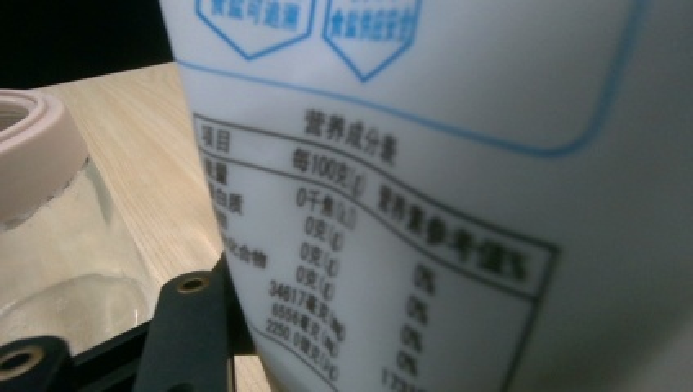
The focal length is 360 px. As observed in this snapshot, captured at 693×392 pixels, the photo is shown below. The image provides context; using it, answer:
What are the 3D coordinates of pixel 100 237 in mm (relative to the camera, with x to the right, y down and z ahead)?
(-87, 14, 126)

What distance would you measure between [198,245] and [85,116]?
266mm

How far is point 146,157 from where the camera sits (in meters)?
0.284

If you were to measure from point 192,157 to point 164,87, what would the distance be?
0.188 meters

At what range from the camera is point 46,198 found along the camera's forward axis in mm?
101

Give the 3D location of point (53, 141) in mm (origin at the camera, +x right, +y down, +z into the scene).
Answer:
(-86, -16, 103)

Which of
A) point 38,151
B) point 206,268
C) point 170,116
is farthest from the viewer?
point 170,116

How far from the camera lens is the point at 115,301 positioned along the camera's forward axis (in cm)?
13.2

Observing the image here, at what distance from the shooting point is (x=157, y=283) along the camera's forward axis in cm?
17.5

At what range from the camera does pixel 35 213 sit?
0.324ft

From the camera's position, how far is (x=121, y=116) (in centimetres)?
35.1

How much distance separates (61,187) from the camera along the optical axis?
106 millimetres

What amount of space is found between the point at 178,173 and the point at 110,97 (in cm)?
22.1

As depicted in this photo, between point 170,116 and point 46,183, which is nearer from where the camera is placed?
point 46,183

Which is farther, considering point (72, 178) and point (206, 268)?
point (206, 268)

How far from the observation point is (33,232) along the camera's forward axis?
0.327ft

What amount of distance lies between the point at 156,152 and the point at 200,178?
0.069m

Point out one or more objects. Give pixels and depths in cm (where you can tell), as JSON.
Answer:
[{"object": "jar", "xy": [48, 213], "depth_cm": 10.2}, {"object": "bag", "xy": [458, 203]}]
